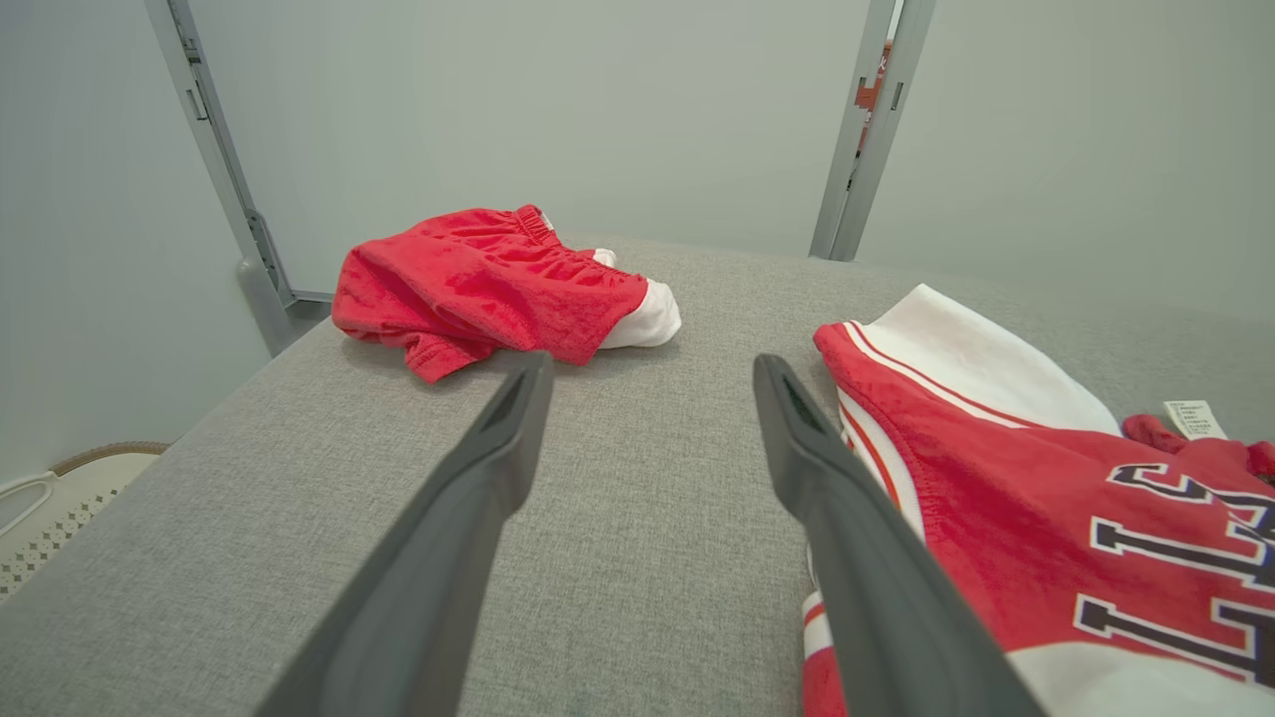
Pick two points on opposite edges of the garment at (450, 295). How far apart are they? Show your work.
True span ≈ 18.2 cm
Edge pixels: (333, 310), (631, 274)
Apparent span = sqrt((631 - 333)^2 + (310 - 274)^2) = 300 px
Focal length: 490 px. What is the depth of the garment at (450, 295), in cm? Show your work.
Distance from the camera = focal length * true span / apparent span = 490 * 18.2 / 300 = 29.7 cm
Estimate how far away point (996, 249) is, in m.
0.73
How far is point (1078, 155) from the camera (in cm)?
64.4
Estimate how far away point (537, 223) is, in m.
0.37
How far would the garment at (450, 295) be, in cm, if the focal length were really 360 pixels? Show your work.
Distance from the camera = focal length * true span / apparent span = 360 * 18.2 / 300 = 21.8 cm
